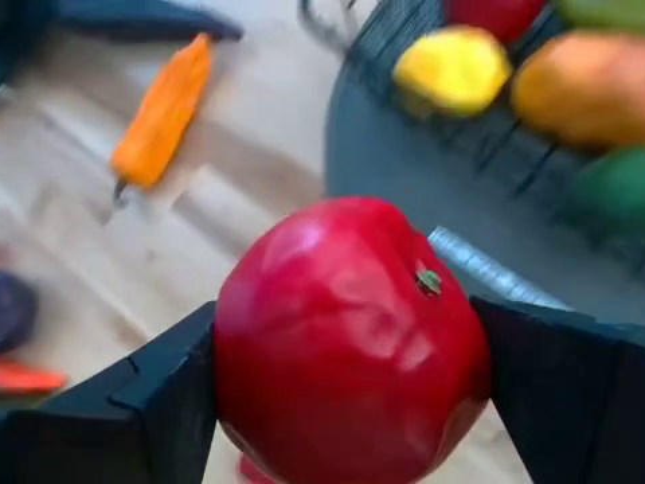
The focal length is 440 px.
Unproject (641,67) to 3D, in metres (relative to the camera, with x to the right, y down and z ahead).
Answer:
(0.172, -0.094, 0.241)

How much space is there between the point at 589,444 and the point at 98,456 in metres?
0.07

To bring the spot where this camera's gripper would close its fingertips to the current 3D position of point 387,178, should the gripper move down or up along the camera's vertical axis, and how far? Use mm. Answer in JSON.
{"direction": "up", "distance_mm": 65}

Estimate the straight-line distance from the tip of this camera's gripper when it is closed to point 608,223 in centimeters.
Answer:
22.1

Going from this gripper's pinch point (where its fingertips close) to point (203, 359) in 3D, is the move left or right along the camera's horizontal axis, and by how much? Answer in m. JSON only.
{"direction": "left", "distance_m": 0.029}

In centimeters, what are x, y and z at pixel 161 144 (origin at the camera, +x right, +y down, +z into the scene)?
(-12.5, -7.5, 33.2)

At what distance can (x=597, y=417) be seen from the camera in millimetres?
67

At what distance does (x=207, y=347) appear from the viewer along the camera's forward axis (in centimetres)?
8.6

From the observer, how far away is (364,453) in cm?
7.9

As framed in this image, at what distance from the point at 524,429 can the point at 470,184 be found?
24.1cm

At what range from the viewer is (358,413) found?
0.08 m

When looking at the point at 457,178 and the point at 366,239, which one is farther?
the point at 457,178

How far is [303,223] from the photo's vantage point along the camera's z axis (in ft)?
0.30

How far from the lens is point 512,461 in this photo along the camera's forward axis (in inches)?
10.75

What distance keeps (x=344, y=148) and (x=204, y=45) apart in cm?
14.3

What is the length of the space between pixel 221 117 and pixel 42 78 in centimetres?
18.4

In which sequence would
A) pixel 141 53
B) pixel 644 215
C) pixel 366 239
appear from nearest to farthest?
pixel 366 239 < pixel 644 215 < pixel 141 53

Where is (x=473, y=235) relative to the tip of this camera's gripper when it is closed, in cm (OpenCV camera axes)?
(9.6, -2.3, 19.0)

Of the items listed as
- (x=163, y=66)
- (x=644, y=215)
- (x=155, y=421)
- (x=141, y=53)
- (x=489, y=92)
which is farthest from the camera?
(x=141, y=53)

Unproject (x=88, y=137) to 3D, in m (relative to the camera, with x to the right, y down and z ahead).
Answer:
(-0.202, -0.090, 0.364)

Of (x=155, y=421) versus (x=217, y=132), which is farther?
(x=217, y=132)

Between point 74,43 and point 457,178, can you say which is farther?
point 74,43

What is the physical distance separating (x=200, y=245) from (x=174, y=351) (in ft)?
0.86

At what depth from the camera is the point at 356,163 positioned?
32.2 cm

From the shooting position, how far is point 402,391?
7.7cm

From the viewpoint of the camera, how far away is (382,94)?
327mm

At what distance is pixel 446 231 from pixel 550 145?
0.09m
